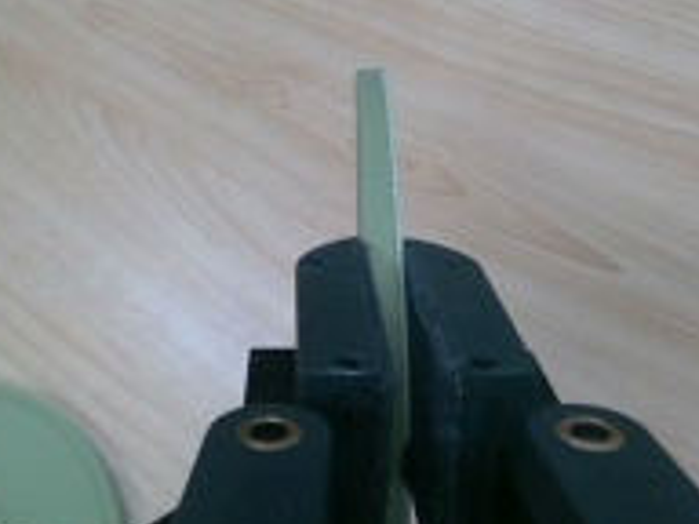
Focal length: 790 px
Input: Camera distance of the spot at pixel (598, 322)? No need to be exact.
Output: 30 cm
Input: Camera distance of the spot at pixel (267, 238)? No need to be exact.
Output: 34 cm
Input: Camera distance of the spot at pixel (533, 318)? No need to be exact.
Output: 31 cm
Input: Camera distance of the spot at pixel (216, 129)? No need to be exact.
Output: 38 cm
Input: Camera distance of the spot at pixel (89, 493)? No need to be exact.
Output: 29 cm
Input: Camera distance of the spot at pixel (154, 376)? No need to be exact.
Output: 32 cm
